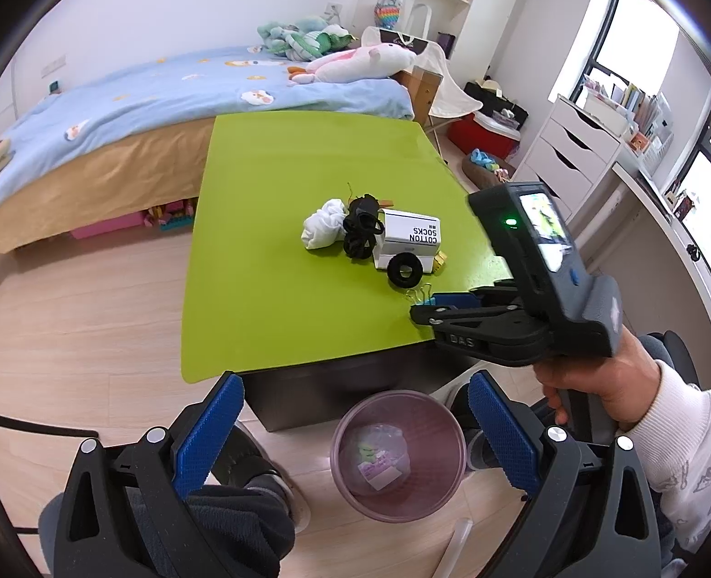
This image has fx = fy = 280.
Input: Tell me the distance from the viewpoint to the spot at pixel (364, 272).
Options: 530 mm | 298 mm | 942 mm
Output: 298 mm
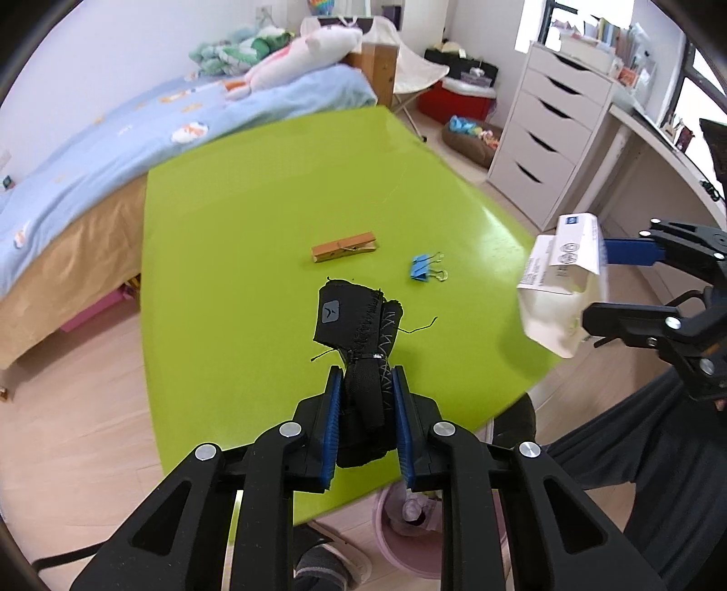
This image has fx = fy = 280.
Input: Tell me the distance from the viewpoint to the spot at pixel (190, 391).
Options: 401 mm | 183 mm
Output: 183 mm
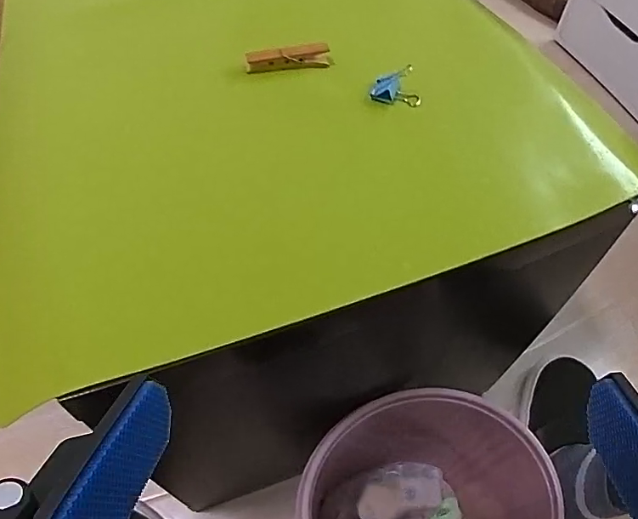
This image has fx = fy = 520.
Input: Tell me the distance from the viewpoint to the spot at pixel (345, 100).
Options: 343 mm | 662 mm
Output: 343 mm
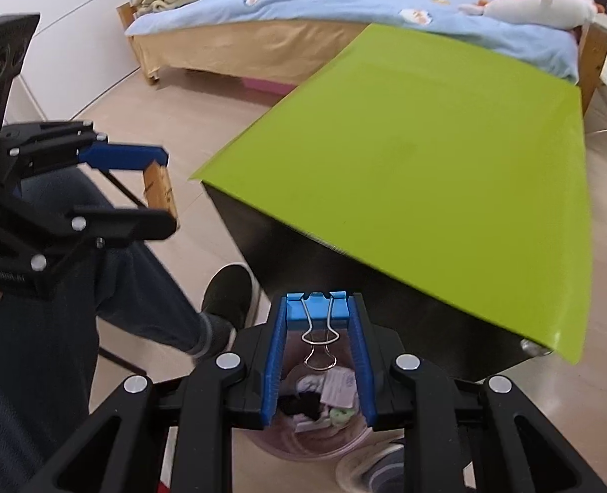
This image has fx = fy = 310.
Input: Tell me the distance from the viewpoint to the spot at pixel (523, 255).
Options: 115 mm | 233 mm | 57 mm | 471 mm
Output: 233 mm
